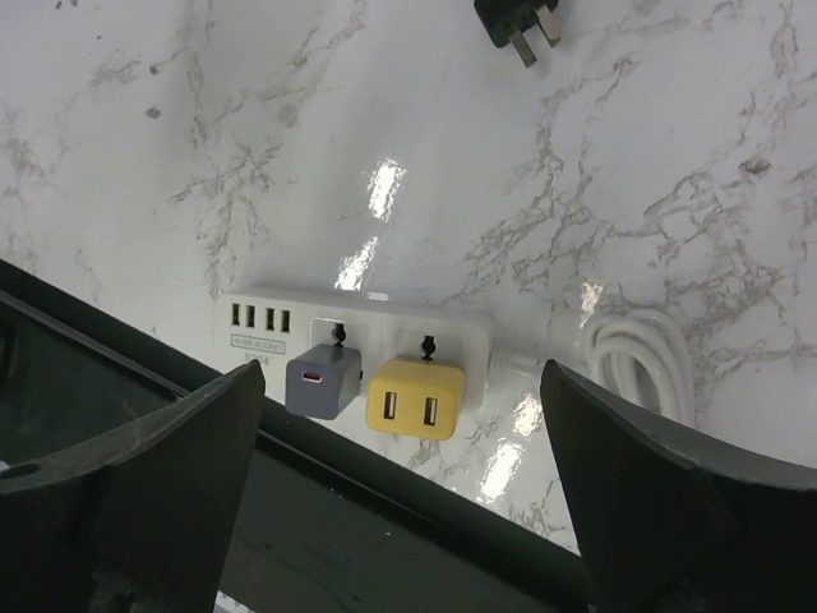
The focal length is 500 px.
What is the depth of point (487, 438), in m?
0.291
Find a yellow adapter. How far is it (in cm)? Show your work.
Position in the image: (415, 396)
Edges: (368, 390), (460, 405)
Size in pixels = √((460 - 368)² + (405 - 390)²) = 93 px
Actual size ≈ 4.1 cm
Distance = focal length · actual size / size in pixels = 500 · 4.1 / 93 = 22.0 cm
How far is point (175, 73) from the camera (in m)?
0.303
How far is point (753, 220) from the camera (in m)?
0.241
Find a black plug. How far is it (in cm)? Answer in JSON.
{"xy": [506, 18], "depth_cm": 22.5}
